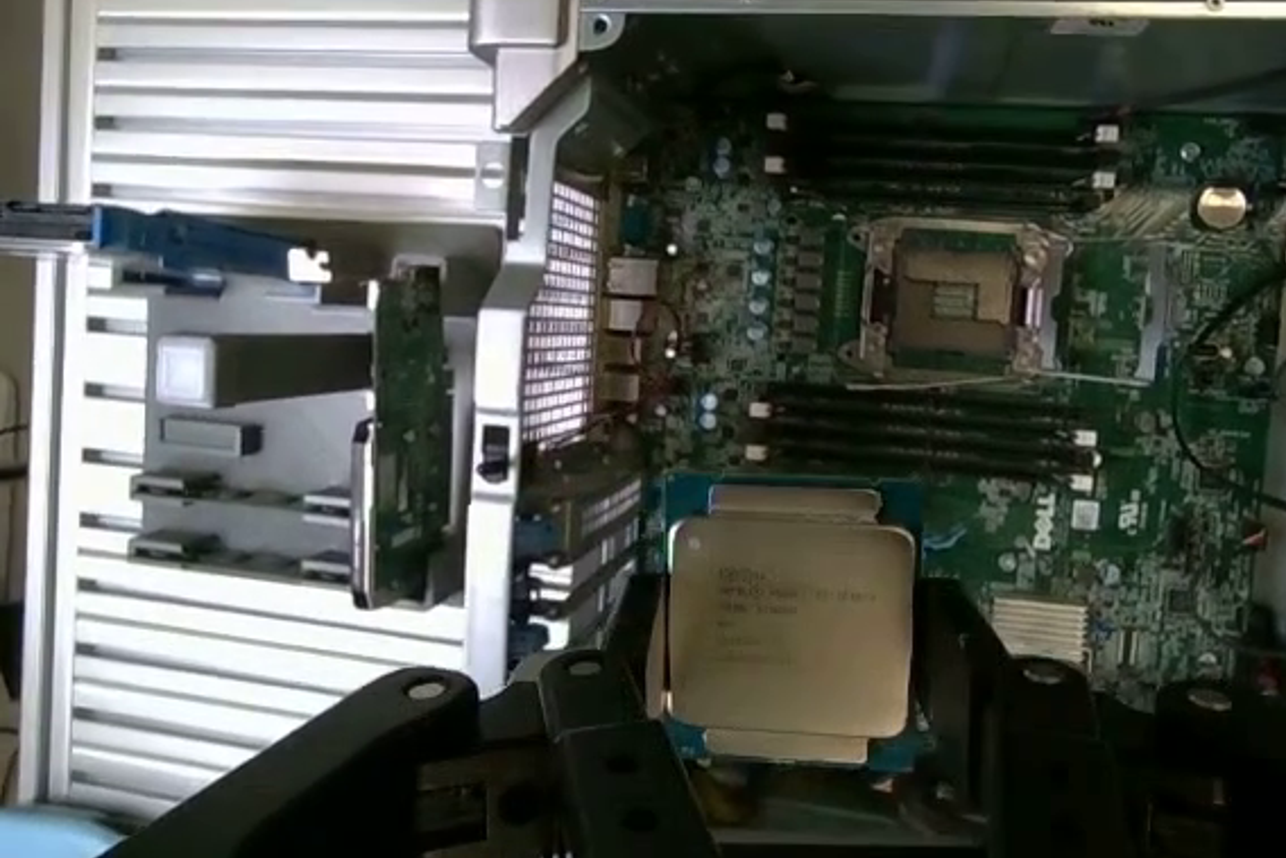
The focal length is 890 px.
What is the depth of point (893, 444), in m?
0.43
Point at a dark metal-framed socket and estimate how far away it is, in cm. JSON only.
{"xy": [952, 297], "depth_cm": 41.7}
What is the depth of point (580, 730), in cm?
9.0
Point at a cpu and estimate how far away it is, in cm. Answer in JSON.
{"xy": [791, 635], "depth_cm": 14.0}
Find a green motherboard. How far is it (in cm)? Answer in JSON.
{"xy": [1155, 302], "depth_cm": 40.4}
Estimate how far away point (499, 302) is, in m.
0.30
